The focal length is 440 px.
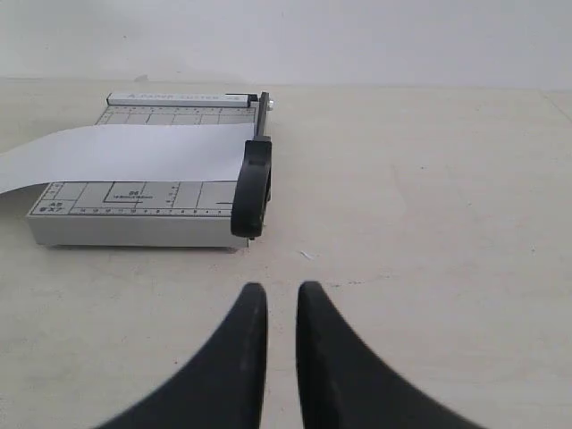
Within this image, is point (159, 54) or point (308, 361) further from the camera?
point (159, 54)

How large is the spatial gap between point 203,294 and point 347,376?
281 mm

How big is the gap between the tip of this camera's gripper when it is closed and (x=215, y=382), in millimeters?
50

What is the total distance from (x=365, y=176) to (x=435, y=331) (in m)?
0.195

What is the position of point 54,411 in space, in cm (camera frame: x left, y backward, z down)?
(13.9, -26.8, 13.0)

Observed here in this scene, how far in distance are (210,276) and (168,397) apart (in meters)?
0.293

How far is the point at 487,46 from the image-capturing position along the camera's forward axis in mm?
615

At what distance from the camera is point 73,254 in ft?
1.228

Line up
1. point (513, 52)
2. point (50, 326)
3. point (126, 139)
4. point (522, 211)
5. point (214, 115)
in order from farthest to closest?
point (513, 52)
point (214, 115)
point (126, 139)
point (522, 211)
point (50, 326)

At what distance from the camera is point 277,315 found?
1.067 feet

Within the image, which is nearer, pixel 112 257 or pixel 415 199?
pixel 112 257

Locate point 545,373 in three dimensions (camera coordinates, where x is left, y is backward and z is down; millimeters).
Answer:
(-171, -291, 116)

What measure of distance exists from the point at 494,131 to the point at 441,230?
0.716ft

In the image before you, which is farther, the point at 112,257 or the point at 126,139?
the point at 126,139

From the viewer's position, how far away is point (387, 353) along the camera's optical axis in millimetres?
301

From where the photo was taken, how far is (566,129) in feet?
1.831

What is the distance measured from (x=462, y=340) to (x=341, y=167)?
0.227 meters

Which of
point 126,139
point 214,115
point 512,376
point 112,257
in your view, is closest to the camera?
point 512,376

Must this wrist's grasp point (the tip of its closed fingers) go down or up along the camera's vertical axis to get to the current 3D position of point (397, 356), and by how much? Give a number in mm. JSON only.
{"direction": "down", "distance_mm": 76}

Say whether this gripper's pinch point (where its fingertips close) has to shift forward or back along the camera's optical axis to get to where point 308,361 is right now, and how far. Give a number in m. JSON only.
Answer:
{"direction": "back", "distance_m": 0.026}

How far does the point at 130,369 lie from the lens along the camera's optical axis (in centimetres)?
29.1

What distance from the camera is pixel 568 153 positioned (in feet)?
1.676

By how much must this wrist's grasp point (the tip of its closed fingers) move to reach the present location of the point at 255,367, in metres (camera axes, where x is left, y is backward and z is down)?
(0.005, 0.039, 0.000)

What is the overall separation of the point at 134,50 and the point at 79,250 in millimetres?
374

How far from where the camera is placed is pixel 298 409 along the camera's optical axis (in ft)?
0.886

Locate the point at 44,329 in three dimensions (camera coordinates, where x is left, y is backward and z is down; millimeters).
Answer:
(170, -314, 94)

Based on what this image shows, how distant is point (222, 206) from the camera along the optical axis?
367 millimetres
